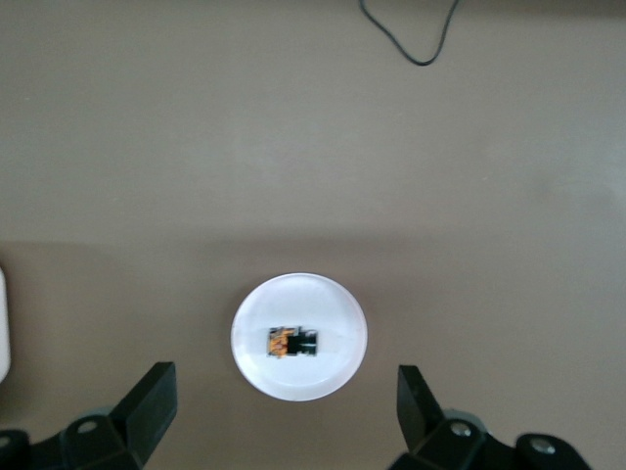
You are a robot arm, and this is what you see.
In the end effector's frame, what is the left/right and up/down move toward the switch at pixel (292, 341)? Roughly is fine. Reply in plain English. The alignment correction needed for the switch at pixel (292, 341) in the gripper's own frame is 2 centimeters left and 12 centimeters down.
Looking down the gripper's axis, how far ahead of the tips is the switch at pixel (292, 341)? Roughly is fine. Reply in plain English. In the pointing direction, the distance still to close between the jaws and the switch at pixel (292, 341) is 34 centimeters.
